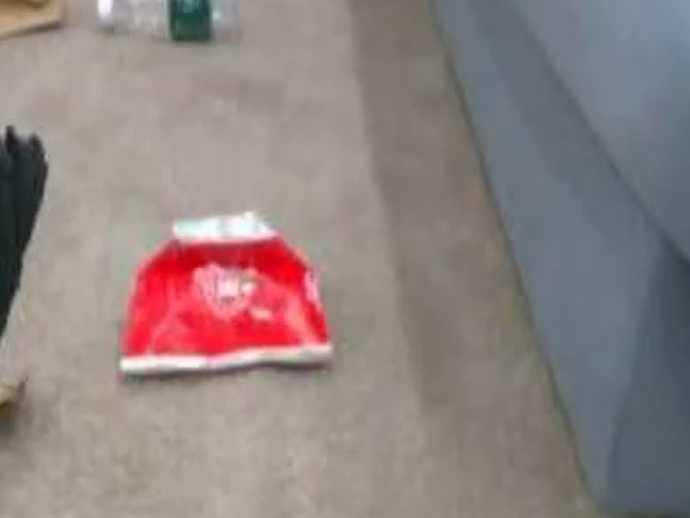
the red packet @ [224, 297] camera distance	686 mm
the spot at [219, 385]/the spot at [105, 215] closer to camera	the spot at [219, 385]
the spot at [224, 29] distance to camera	1136 mm
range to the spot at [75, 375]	667 mm
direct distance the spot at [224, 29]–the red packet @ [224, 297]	520 mm
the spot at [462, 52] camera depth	1030 mm
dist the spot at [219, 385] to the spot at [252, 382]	26 mm
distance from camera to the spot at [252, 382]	679 mm
